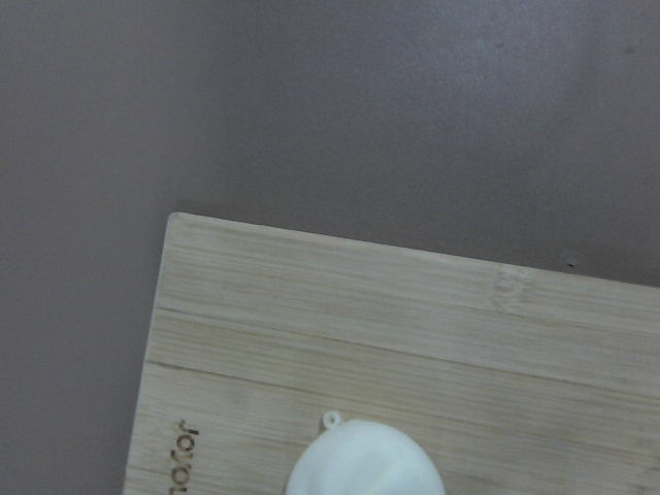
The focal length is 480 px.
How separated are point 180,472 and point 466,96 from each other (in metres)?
0.205

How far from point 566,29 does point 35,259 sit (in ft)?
0.869

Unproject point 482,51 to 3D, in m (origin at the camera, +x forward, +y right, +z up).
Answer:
(0.212, 0.067, 0.087)

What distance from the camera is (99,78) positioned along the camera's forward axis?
0.226 metres

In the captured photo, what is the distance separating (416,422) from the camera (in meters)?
0.194

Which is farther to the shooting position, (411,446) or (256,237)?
(256,237)

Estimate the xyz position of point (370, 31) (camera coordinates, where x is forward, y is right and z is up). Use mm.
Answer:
(216, 18, 97)

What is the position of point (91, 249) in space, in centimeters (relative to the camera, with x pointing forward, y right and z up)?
(22.4, -11.3, -0.1)

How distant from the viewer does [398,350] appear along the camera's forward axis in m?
0.196

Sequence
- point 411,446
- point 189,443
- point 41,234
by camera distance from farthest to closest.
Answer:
point 41,234
point 189,443
point 411,446

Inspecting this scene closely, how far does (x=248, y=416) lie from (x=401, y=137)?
13.8 cm

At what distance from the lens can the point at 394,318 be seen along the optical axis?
0.196 m

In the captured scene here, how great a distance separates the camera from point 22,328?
0.226m

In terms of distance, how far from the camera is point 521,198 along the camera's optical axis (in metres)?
0.210

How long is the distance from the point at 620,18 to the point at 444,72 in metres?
0.079

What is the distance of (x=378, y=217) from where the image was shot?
214mm

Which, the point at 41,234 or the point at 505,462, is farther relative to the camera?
the point at 41,234

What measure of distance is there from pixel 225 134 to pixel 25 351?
0.140 metres

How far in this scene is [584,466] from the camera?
18.8cm

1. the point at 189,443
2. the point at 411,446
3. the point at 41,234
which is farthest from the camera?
the point at 41,234

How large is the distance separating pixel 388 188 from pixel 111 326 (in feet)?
0.469

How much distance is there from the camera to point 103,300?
0.223 m

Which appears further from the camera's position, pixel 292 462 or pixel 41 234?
pixel 41 234
